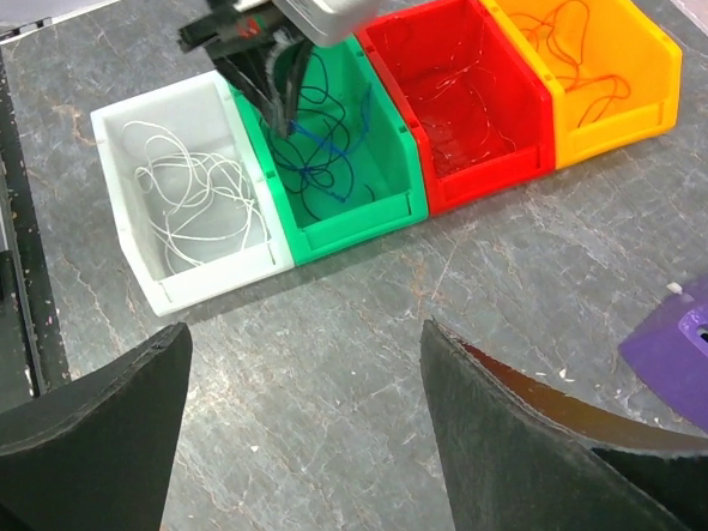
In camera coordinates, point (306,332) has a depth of 17 inches.
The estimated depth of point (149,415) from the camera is 4 inches.
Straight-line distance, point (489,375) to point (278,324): 14 inches.
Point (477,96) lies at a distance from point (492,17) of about 3 inches.
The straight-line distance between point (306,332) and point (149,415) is 13 inches.
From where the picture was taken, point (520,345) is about 17 inches away.
